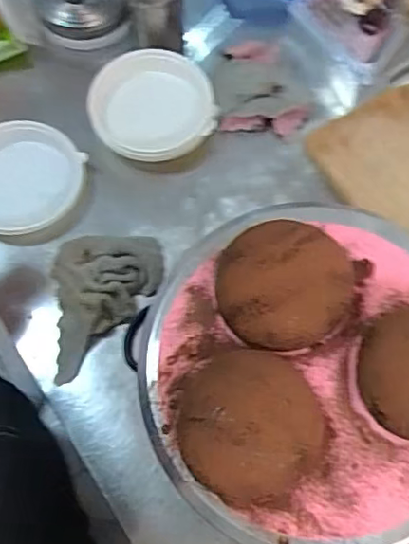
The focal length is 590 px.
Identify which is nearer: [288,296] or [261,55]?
[288,296]

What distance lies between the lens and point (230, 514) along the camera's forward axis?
42.6 cm

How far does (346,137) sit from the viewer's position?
67.3cm

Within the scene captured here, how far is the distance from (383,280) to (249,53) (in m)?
0.358

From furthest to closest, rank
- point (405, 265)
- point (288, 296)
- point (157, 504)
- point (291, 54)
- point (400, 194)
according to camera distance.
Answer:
point (291, 54), point (400, 194), point (157, 504), point (405, 265), point (288, 296)

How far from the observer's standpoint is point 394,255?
0.506m

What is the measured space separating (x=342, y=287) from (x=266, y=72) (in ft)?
1.128

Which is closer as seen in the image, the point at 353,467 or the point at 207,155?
the point at 353,467

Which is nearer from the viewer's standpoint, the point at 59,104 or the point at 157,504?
the point at 157,504

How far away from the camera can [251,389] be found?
1.330ft

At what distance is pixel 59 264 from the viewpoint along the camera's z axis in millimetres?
603

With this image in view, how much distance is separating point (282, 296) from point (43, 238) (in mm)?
326

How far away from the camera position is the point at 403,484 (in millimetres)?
432

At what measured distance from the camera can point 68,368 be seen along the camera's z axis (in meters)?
0.588

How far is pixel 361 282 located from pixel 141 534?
30.8 centimetres

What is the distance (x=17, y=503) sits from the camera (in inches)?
35.33

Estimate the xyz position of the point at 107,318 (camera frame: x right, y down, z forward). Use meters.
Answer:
(-0.099, 0.048, 0.601)

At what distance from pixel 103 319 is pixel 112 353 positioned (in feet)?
0.117

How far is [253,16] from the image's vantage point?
80.7 cm

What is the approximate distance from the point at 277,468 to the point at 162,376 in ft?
0.385

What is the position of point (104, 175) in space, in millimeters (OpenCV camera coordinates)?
(-113, -109, 680)

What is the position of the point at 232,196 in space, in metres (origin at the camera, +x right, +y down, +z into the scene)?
(0.032, -0.085, 0.668)

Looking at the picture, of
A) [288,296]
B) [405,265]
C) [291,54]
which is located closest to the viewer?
[288,296]
